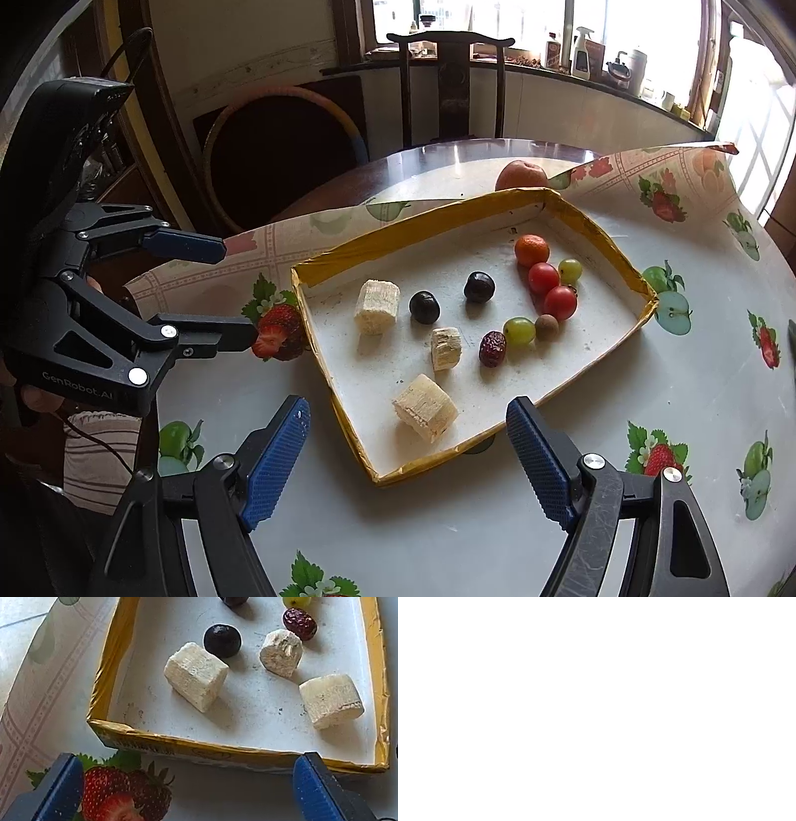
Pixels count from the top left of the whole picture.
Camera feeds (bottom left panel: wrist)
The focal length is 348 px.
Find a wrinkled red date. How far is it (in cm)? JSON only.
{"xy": [299, 625], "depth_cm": 25.7}
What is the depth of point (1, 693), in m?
0.288
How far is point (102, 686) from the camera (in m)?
0.205
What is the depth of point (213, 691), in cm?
22.4
